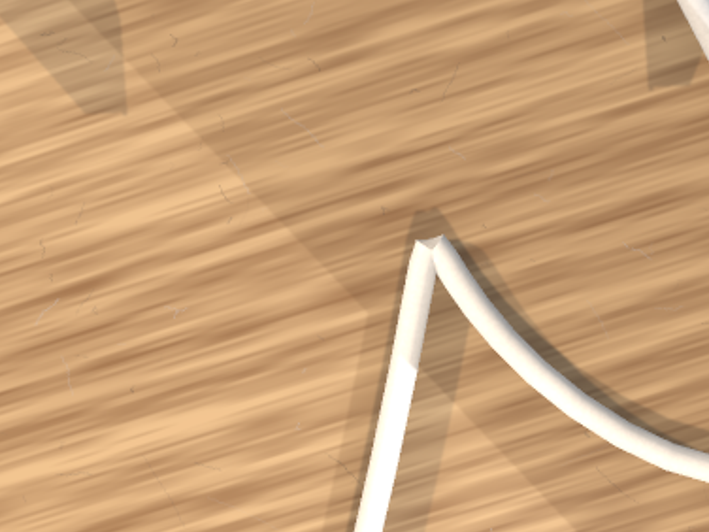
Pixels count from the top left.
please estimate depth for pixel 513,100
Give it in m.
approximately 0.225 m
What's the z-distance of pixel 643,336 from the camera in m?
approximately 0.229 m
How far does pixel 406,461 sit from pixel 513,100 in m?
approximately 0.079 m
